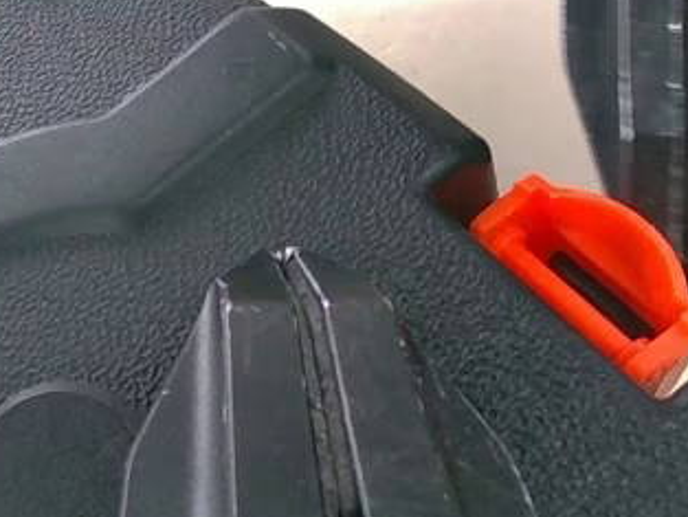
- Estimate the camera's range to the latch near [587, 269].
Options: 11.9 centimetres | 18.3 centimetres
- 11.9 centimetres
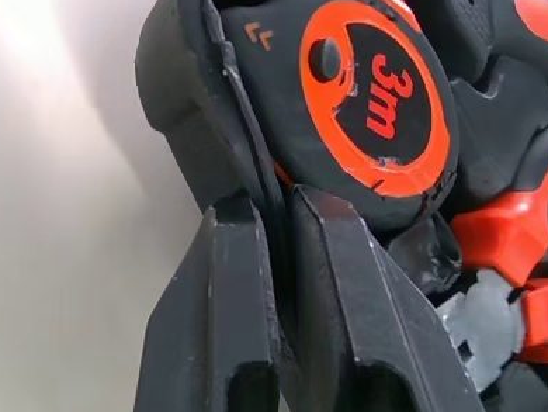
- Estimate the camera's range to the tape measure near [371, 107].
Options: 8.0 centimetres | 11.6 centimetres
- 11.6 centimetres
